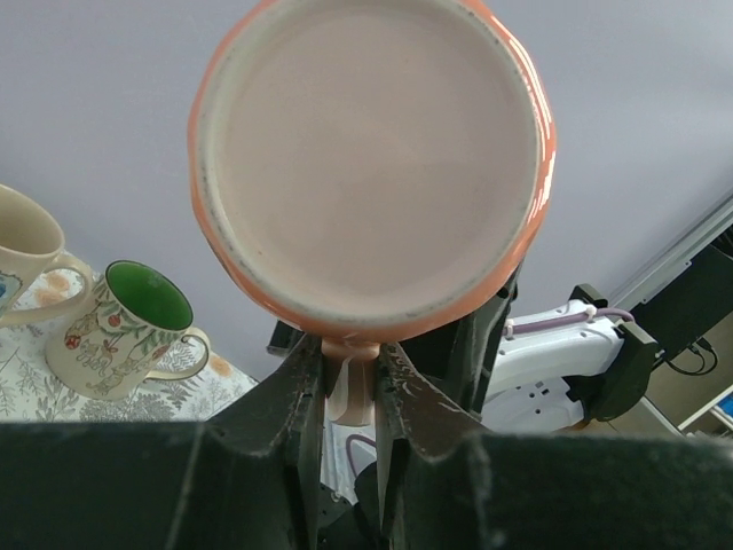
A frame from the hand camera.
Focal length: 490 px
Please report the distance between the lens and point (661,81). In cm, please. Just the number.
73

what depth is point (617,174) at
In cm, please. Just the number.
78

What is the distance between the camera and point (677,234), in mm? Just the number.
850

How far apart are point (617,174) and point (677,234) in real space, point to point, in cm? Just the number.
17

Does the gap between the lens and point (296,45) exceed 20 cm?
no

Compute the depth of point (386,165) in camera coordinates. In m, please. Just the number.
0.10

